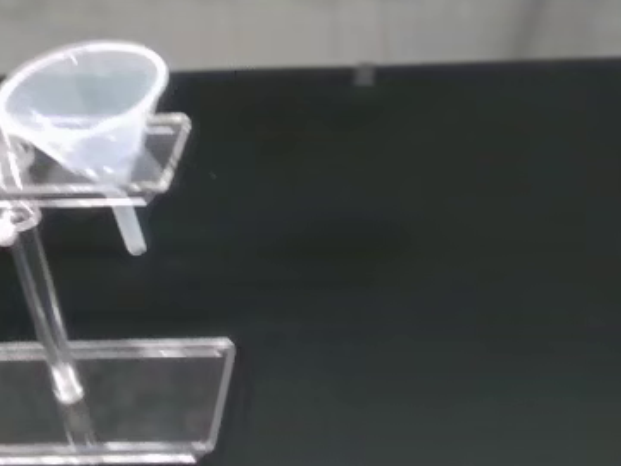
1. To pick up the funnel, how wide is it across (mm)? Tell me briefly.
It's about 75 mm across.
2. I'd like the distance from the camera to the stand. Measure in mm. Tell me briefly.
Its depth is about 695 mm.
